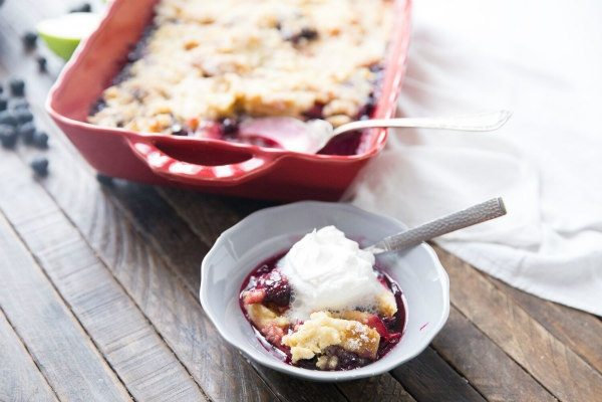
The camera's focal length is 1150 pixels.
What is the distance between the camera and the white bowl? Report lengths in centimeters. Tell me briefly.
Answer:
Maybe 83.3 cm.
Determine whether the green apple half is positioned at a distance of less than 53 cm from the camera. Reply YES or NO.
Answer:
NO.
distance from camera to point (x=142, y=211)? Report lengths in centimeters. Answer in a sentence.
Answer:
I'd say 89.8 cm.
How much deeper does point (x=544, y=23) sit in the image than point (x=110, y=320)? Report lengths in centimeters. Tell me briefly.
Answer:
Just about 26.8 cm.
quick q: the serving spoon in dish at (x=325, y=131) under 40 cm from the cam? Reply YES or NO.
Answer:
NO.
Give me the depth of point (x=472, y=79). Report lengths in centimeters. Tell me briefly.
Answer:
About 103.1 cm from the camera.
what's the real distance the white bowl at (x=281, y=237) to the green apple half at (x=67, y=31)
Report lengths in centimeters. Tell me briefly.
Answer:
About 31.3 cm.
